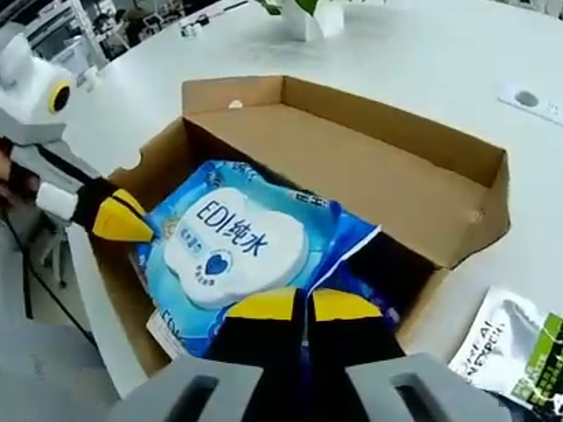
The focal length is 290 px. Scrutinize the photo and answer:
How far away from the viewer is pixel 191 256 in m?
0.175

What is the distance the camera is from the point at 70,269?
1423 mm

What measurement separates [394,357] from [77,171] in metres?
0.255

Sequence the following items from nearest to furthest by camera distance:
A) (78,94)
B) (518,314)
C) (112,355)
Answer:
1. (518,314)
2. (112,355)
3. (78,94)

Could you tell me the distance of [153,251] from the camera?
0.198 metres

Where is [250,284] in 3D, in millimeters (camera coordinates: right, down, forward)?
(-16, 37, 141)

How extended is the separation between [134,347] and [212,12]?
4.724 ft

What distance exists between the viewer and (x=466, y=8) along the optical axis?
504mm

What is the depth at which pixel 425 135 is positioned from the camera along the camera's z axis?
0.250m

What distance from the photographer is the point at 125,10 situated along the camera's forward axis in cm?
390.1

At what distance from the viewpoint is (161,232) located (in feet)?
0.678

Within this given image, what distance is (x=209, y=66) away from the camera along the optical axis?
621mm

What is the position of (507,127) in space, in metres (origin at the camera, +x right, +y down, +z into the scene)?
(0.278, -0.091, 0.263)

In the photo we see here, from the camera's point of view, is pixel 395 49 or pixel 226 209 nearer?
pixel 226 209

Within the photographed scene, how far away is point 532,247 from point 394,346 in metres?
0.218

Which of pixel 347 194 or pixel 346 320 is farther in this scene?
pixel 347 194

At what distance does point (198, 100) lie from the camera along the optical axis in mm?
302

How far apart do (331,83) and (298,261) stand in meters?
0.365

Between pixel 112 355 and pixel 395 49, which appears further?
pixel 395 49

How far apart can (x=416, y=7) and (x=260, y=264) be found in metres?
0.790

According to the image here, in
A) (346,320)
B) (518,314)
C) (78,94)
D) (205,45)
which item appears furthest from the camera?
(78,94)

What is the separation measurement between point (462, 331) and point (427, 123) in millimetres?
193

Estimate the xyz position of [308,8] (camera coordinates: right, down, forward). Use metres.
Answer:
(0.041, -0.346, 0.406)
